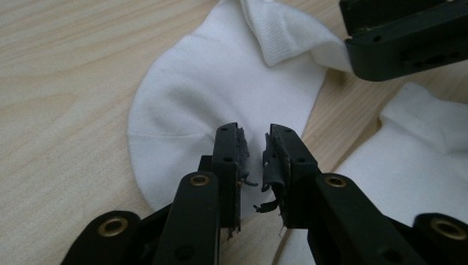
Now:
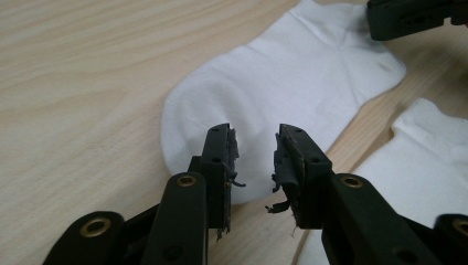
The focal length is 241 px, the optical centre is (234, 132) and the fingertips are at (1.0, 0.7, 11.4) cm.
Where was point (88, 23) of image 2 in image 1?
[35, 21]
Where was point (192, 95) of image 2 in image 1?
[154, 94]
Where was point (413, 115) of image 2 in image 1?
[403, 102]
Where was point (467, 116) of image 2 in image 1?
[463, 99]
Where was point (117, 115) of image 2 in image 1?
[67, 121]
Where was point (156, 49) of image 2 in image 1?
[112, 45]
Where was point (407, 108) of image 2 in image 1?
[396, 95]
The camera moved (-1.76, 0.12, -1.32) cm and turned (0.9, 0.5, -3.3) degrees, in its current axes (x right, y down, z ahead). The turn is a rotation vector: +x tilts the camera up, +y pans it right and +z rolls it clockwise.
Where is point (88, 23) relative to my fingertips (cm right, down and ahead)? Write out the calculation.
In image 1: (35, 21)
Lens distortion: small
Corrected for the turn = (35, 21) rotated by (-0.9, -0.5, 3.3) degrees = (40, 13)
Disparity in x = 40 − 88 = -48 px
Pixels from centre = 40 − 234 = -194 px
Depth = (focal length × move right − pixels from centre × move ahead) / disparity = (241 × (-1.76) − (-194) × (-1.32)) / (-48) = (-424.16 − 256.08) / (-48) = -680.24 / (-48) = 14.2 cm
Right of the camera = (x − centre x) × depth / focal length = (88 − 234) × 14.2 / 241 = -8.6 cm
Down from the camera = (y − centre y) × depth / focal length = (23 − 132) × 14.2 / 241 = -6.4 cm
From the fingertips = (right, down, depth) − fingertips = (-8.6, -6.4, 14.2) − (1.0, 0.7, 11.4) = (-9.6, -7.1, 2.8) cm
Would the fingertips close on that exact spot? no
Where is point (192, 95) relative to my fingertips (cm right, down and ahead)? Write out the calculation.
In image 1: (154, 94)
Lens distortion: small
Corrected for the turn = (154, 94) rotated by (-0.9, -0.5, 3.3) degrees = (154, 93)
Disparity in x = 154 − 192 = -38 px
Pixels from centre = 154 − 234 = -80 px
Depth = (focal length × move right − pixels from centre × move ahead) / disparity = (241 × (-1.76) − (-80) × (-1.32)) / (-38) = (-424.16 − 105.6) / (-38) = -529.76 / (-38) = 13.9 cm
Right of the camera = (x − centre x) × depth / focal length = (192 − 234) × 13.9 / 241 = -2.4 cm
Down from the camera = (y − centre y) × depth / focal length = (95 − 132) × 13.9 / 241 = -2.1 cm
From the fingertips = (right, down, depth) − fingertips = (-2.4, -2.1, 13.9) − (1.0, 0.7, 11.4) = (-3.4, -2.8, 2.5) cm
Would the fingertips close on that exact spot? no
